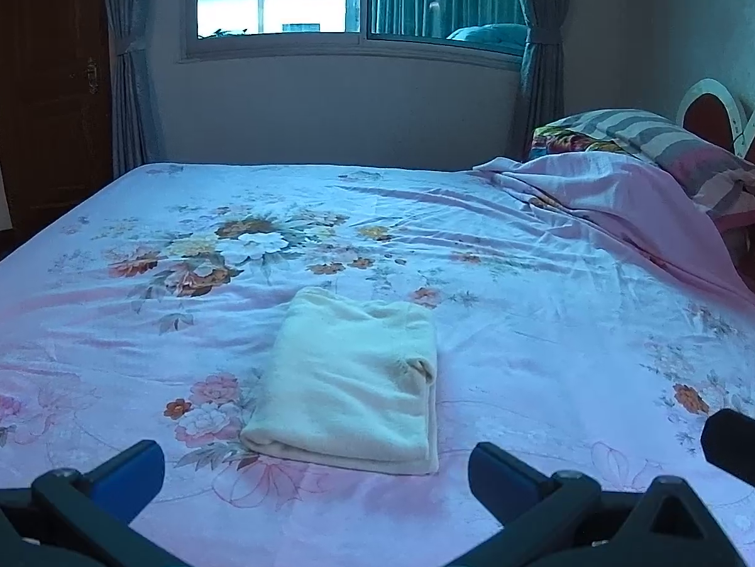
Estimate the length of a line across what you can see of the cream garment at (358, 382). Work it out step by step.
True span ≈ 18.6 cm
Edge pixels: (264, 368), (436, 394)
Apparent span = √((436 - 264)² + (394 - 368)²) = 174 px
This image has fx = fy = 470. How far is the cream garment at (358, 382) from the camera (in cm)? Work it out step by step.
Distance = focal length × true span / apparent span = 470 × 18.6 / 174 = 50.2 cm
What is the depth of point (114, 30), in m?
1.72
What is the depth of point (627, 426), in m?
0.46
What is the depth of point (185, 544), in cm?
35.3
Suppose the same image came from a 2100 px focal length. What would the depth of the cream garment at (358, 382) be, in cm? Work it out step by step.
Distance = focal length × true span / apparent span = 2100 × 18.6 / 174 = 224.5 cm
